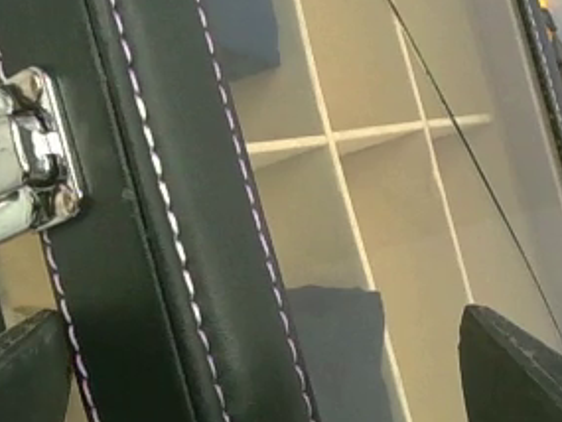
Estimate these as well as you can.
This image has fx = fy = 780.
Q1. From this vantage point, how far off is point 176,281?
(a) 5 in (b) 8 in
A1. (a)

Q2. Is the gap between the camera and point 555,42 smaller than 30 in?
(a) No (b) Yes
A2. (b)

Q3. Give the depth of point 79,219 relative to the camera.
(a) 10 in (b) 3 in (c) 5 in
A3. (c)

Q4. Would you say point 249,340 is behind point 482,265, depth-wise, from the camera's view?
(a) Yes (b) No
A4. (b)

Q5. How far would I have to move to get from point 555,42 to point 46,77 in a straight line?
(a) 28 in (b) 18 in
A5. (b)

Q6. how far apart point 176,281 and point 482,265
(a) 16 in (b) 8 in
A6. (b)

